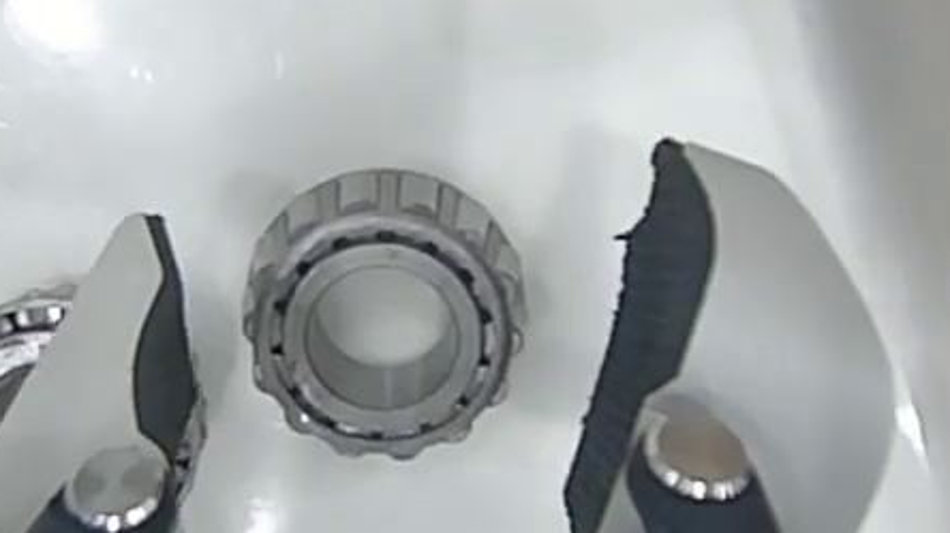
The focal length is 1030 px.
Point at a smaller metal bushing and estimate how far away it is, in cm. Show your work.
Pixel: (384, 287)
Endpoints: (384, 170), (384, 452)
Apparent size = 452 − 170 = 282 px
Actual size ≈ 3.8 cm
Distance = focal length × actual size ÷ apparent size = 1030 × 3.8 ÷ 282 = 13.9 cm
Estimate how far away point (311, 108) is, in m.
0.14
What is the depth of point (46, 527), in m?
0.08
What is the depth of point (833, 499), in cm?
8.9
